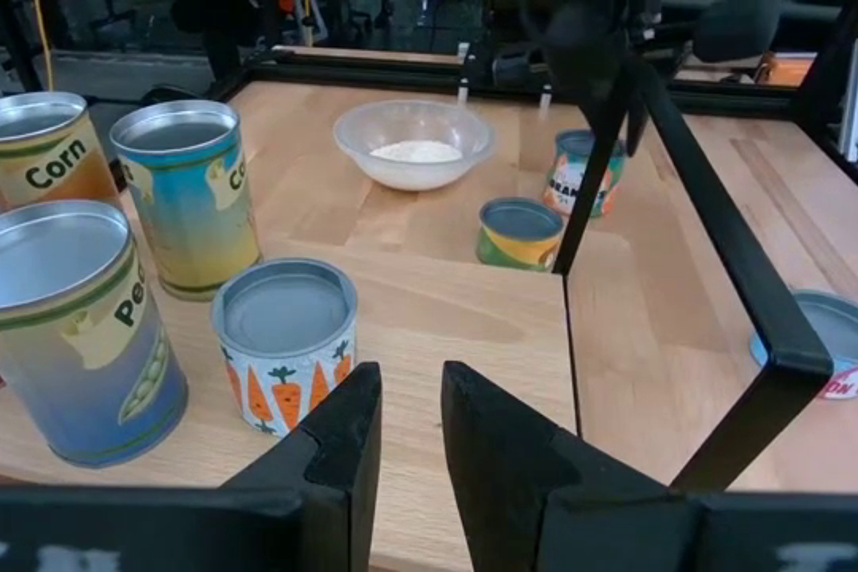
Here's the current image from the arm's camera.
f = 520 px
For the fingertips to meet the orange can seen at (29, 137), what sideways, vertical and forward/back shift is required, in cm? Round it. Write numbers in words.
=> eighteen centimetres left, four centimetres up, eighteen centimetres forward
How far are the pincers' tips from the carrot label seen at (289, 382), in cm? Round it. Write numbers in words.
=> eleven centimetres
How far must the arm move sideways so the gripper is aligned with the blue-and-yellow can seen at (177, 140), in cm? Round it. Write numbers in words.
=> eleven centimetres left
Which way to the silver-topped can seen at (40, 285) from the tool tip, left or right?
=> left
